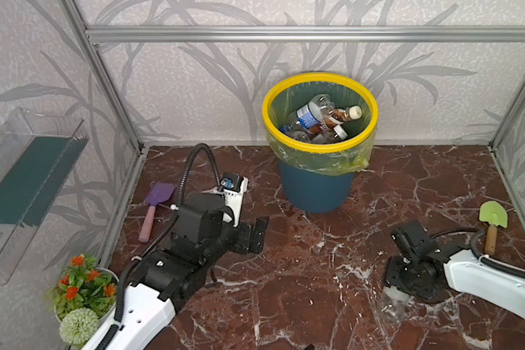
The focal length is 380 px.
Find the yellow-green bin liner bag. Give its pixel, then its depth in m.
(324, 135), 0.992 m
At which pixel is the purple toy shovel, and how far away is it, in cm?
(157, 192), 109.3 cm
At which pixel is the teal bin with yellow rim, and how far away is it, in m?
(319, 139), 0.998 m
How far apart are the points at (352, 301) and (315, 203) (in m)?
0.30
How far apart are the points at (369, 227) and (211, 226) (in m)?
0.57
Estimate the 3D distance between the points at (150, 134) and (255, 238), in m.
0.74
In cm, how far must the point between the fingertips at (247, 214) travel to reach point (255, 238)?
9.6
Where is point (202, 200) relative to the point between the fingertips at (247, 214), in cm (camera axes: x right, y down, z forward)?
-4.1, -4.0, -19.9
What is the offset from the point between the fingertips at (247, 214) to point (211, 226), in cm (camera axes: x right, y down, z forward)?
-2.6, -0.1, -20.6
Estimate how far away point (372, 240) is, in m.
1.01
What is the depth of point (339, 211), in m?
1.08
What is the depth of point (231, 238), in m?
0.66
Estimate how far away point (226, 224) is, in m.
0.67
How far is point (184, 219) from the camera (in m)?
0.56
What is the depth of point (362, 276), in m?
0.95
